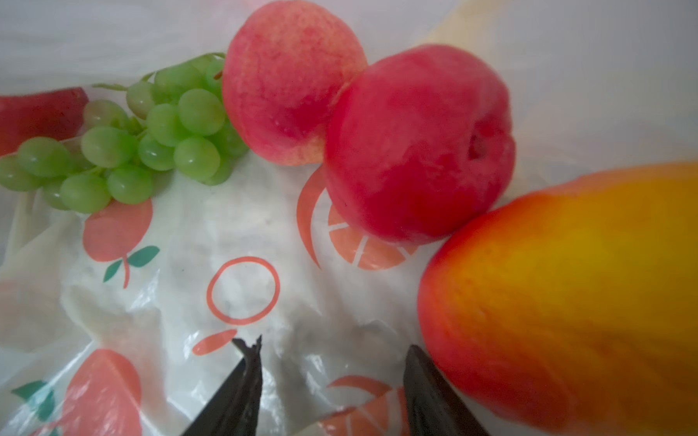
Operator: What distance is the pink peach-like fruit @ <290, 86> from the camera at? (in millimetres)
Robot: I'd estimate 90 mm.
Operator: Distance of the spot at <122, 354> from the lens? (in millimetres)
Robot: 111 mm or so.
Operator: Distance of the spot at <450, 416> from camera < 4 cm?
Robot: Nope
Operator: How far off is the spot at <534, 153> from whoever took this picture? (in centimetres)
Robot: 12 cm, roughly.
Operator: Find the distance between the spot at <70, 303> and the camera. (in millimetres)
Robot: Approximately 122 mm.
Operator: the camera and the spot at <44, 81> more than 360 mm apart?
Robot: Nope
